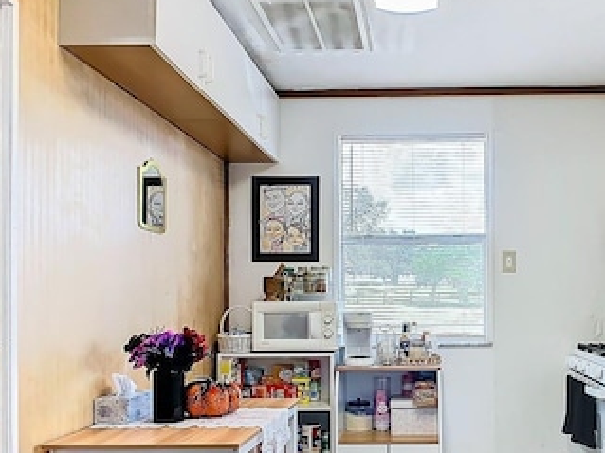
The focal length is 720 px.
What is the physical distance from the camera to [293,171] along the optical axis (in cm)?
443

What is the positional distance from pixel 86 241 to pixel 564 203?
272 cm

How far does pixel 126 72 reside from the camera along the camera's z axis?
2774mm

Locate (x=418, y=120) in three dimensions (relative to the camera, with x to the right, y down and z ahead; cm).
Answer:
(70, -63, 430)

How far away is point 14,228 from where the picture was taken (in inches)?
86.9

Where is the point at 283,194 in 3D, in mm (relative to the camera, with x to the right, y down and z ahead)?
(-100, -185, 4415)

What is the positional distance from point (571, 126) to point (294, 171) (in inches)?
65.8

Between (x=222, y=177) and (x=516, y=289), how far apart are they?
73.2 inches

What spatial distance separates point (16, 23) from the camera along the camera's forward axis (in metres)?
2.28

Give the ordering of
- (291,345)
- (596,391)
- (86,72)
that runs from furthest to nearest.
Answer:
(291,345)
(596,391)
(86,72)

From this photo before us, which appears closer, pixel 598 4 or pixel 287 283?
pixel 598 4

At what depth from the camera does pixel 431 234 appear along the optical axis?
4.25 meters

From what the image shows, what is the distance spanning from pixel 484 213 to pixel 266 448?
2.28 meters

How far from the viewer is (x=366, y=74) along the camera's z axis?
407 cm

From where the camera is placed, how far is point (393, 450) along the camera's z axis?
3.66 metres

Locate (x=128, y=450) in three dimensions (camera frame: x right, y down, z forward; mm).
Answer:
(-521, 680, 2200)

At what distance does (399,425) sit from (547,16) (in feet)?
7.25

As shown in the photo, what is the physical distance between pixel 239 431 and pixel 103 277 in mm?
812

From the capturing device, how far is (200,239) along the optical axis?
3911 millimetres

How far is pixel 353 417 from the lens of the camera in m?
3.95

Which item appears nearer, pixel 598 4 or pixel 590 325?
pixel 598 4

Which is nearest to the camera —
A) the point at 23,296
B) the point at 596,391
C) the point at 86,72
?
the point at 23,296

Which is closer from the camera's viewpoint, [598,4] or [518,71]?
[598,4]
